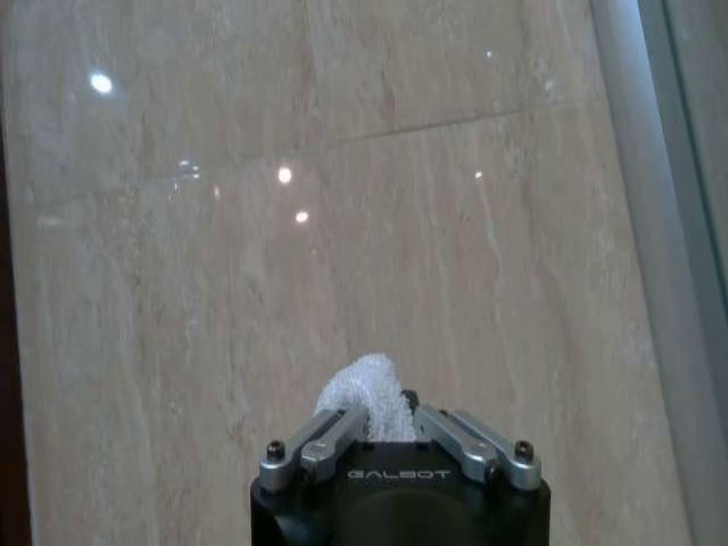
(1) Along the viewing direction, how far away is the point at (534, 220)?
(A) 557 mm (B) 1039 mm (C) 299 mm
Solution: (C) 299 mm
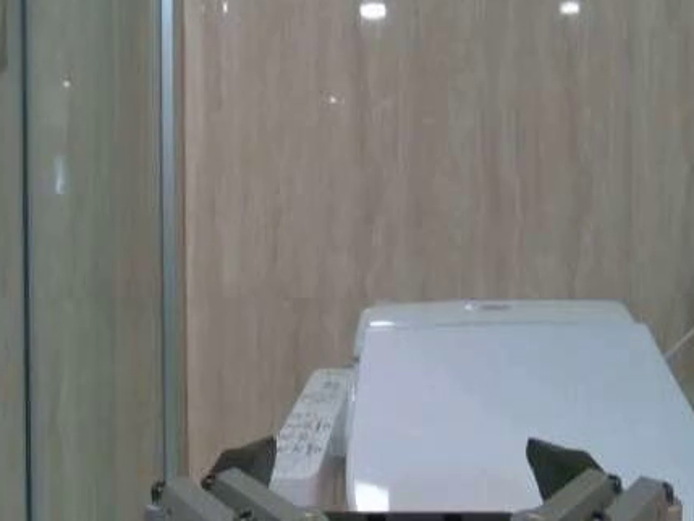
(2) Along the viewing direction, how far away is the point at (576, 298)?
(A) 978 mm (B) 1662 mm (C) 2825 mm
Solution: (A) 978 mm
